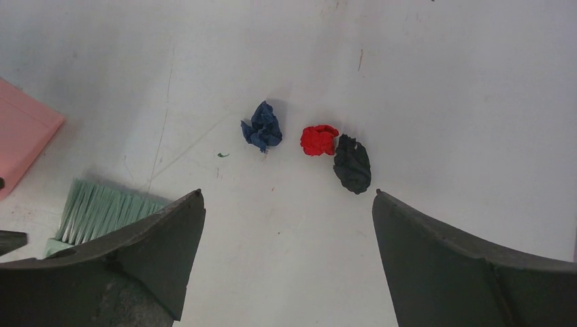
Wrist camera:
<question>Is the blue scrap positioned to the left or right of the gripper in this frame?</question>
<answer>left</answer>
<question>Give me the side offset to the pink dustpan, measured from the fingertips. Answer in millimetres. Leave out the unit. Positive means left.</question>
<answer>277</answer>
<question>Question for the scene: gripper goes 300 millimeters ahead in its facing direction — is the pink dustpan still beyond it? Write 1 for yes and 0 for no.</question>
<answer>0</answer>
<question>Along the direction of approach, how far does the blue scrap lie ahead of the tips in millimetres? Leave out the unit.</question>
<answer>114</answer>
